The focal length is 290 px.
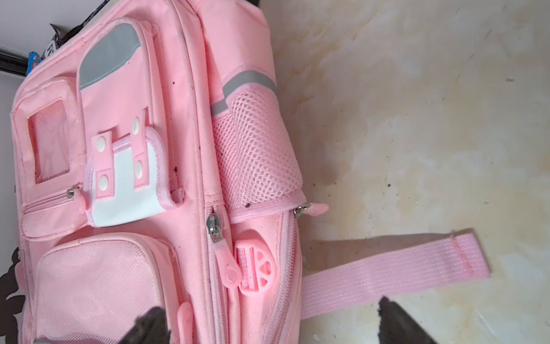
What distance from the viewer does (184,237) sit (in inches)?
8.32

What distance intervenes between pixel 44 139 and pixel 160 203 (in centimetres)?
22.3

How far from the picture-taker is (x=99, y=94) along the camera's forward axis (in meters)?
0.268

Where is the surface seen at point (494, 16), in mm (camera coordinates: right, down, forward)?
(146, -97, 188)

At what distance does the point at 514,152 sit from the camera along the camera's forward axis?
0.179m

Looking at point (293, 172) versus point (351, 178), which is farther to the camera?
point (351, 178)

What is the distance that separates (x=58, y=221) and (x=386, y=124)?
32.4cm

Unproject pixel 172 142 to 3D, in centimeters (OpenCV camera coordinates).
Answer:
(-8.0, -2.2, 22.4)

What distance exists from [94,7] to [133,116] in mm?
505

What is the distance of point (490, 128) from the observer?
187 mm

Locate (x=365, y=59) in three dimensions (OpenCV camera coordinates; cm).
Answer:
(7.5, -8.8, 23.7)

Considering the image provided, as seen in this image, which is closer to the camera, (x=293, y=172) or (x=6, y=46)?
(x=293, y=172)

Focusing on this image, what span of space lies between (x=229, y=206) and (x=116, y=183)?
116 millimetres

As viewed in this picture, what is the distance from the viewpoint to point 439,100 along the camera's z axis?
204 millimetres

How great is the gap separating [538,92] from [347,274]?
6.72 inches

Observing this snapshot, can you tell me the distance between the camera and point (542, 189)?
17.1 cm

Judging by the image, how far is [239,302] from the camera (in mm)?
197

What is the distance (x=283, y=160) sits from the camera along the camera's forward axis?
18.4 cm

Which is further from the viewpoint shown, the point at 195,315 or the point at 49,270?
the point at 49,270

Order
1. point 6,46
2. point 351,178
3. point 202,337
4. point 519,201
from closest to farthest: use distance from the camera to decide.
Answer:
point 519,201 < point 202,337 < point 351,178 < point 6,46

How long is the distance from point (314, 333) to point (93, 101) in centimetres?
28.4

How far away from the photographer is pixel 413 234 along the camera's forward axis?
210mm

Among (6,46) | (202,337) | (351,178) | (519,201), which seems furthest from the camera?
(6,46)
